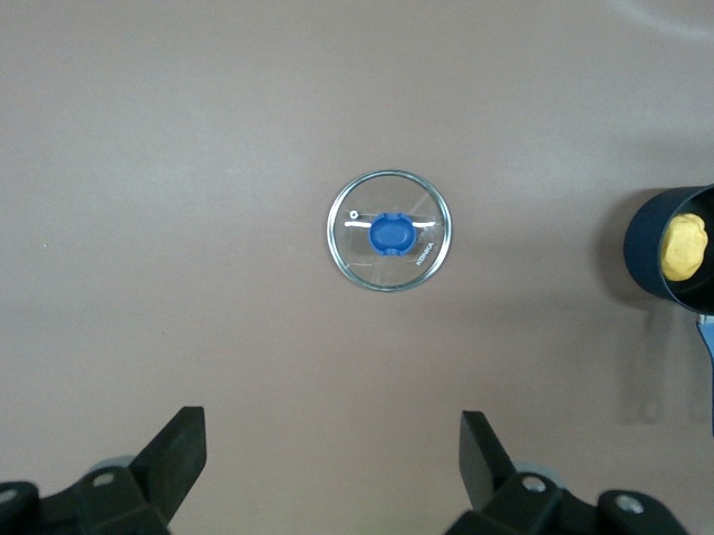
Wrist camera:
To keep a tool well away from the yellow potato, on which side of the blue knob should it wait, left or right in the image?
left

Facing the lens head-on, would the yellow potato be off to your right or left?
left

